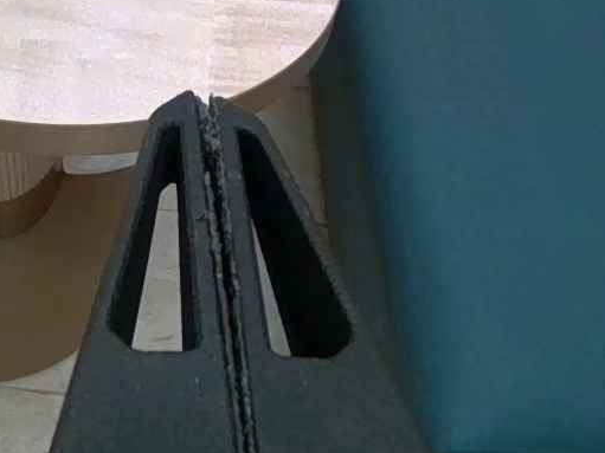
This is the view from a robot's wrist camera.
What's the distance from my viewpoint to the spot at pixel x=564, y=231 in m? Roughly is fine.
0.75 m.

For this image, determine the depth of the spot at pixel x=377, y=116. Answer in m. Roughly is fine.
0.84 m.

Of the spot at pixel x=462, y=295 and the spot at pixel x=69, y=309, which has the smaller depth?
The spot at pixel x=462, y=295.

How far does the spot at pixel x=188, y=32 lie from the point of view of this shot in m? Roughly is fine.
0.36 m.

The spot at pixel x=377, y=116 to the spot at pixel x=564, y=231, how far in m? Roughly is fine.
0.21 m.

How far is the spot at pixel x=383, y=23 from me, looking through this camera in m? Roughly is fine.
0.91 m.

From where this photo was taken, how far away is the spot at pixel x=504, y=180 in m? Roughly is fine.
0.78 m.

